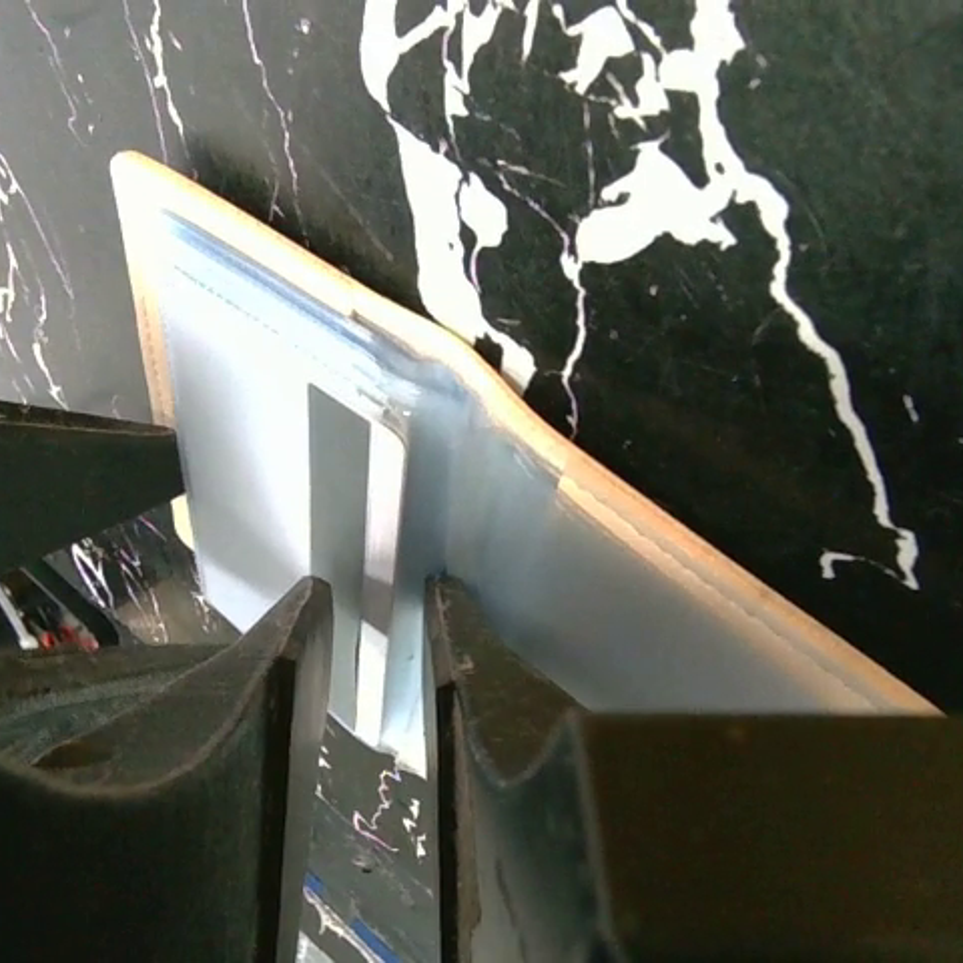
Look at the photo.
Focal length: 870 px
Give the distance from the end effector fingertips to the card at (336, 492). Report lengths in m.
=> My estimate: 0.019 metres.
